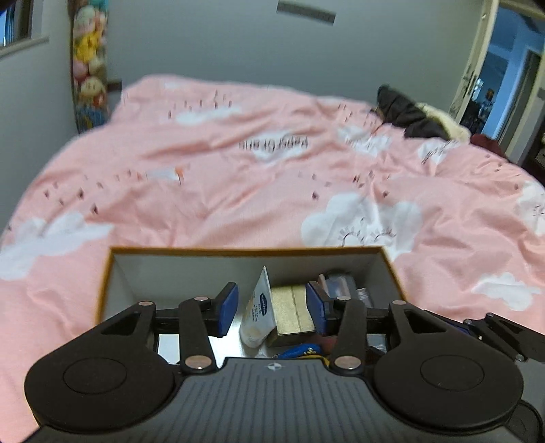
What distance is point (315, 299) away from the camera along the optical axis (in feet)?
0.39

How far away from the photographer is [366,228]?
390mm

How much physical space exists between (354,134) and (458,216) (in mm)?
523

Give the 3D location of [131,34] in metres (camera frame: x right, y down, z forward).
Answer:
(-0.966, -1.311, 1.135)

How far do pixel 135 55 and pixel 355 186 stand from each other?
5.851 ft

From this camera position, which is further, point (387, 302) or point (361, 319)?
point (387, 302)

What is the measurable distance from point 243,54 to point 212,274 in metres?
1.73

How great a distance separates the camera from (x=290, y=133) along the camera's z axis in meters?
0.60

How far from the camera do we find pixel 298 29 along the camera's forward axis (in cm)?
136.5

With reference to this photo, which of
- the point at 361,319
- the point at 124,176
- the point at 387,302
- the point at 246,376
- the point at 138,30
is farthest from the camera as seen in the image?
the point at 138,30

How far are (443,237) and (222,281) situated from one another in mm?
307

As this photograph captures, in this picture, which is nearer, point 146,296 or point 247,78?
point 146,296

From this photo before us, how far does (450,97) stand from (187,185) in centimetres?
235.1

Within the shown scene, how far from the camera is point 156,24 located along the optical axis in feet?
3.76

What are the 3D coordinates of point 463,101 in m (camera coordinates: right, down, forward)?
(1.481, -0.993, 1.391)

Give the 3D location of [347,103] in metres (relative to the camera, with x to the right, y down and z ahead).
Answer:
(0.284, -0.482, 0.872)

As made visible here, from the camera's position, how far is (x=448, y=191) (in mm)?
367

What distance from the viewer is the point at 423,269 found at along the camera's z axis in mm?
296

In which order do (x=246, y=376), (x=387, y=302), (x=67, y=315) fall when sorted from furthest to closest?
(x=387, y=302), (x=67, y=315), (x=246, y=376)

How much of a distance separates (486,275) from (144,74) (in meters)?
2.02

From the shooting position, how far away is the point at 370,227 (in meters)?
0.39

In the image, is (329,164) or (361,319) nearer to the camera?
(361,319)

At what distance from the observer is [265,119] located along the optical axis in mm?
616
